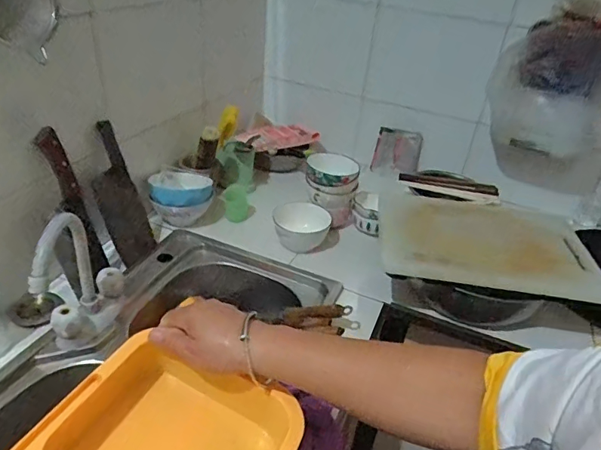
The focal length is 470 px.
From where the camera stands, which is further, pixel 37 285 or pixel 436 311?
pixel 436 311

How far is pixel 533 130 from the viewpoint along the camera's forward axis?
1111mm

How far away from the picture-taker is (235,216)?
1134 millimetres

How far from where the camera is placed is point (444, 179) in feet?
3.838

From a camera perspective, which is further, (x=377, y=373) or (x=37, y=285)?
(x=37, y=285)

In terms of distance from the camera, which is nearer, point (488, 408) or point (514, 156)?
point (488, 408)

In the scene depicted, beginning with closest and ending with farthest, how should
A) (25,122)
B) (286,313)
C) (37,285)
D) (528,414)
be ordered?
(528,414) → (37,285) → (25,122) → (286,313)

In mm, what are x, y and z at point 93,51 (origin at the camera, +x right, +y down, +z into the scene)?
(-371, -310, 847)

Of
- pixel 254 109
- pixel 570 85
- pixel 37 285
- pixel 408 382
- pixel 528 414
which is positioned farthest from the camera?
pixel 254 109

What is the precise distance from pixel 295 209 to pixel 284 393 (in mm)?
649

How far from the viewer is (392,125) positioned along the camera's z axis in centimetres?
152.0

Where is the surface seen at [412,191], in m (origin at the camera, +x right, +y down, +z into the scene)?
(0.289, -0.086, 1.218)

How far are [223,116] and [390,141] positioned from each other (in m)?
0.527

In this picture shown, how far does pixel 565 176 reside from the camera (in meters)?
1.251

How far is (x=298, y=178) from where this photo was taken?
1317mm

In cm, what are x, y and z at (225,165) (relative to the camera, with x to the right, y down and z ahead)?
(-19.2, -15.1, 120.8)

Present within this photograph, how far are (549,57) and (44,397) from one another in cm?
122.1

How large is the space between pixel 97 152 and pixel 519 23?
117.7cm

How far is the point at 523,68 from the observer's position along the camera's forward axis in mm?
1057

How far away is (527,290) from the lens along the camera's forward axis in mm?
790

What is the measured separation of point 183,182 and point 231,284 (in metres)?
0.256

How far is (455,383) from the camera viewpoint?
402mm

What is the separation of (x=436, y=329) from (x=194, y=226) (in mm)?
579
